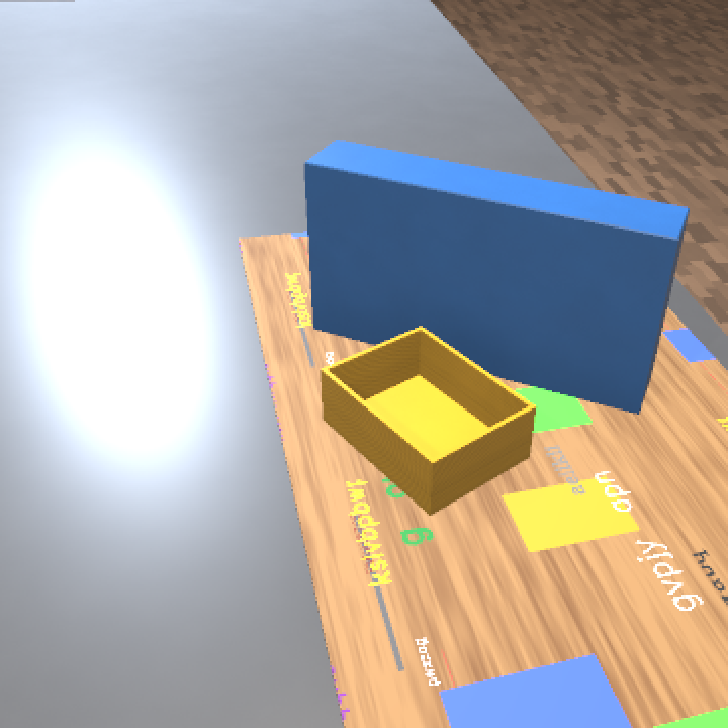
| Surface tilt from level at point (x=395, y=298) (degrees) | 90 deg |
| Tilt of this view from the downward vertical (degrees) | 54 deg |
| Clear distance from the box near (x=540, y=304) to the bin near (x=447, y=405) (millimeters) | 16 millimeters |
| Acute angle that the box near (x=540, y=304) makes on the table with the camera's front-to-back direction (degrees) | 64 deg |
